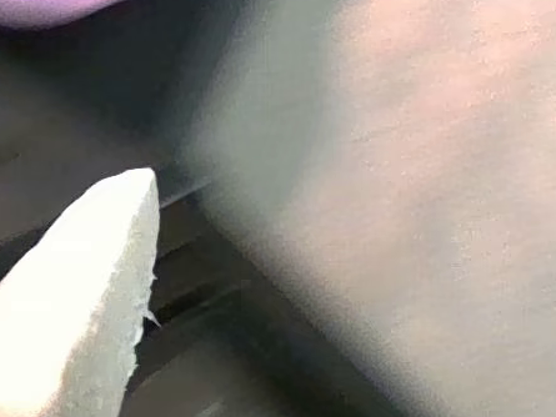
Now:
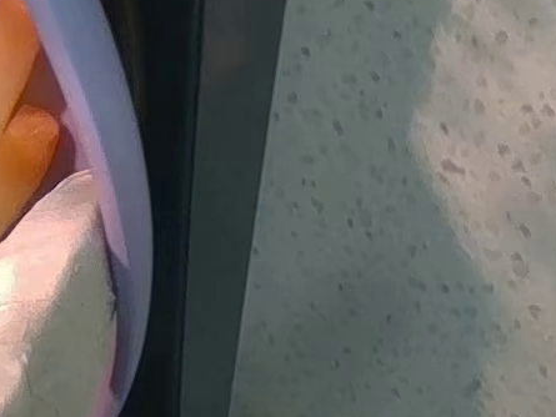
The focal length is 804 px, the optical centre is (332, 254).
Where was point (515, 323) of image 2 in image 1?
[408, 72]
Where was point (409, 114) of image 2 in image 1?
out of view
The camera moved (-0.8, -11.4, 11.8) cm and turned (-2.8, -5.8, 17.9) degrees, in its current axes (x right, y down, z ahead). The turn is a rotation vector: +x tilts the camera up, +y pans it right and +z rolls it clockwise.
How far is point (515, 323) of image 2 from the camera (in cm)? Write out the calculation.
Same point in image 1: (408, 72)
Lens distortion: small
Corrected for the turn = (408, 72) rotated by (2.8, 5.8, -17.9) degrees = (424, 1)
Disparity in y = 1 - 323 = -322 px
Pixels from centre = 1 - 254 = -253 px
Depth = (focal length · move down - pixels from centre · move ahead) / disparity = (804 · (-11.4) - (-253) · 11.8) / (-322) = (-9165.6 - (-2985.4)) / (-322) = -6180.2 / (-322) = 19.2 cm
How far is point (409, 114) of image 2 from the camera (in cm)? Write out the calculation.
Same point in image 1: out of view, so can't triangulate
Depth by eye ≈ 16.8 cm
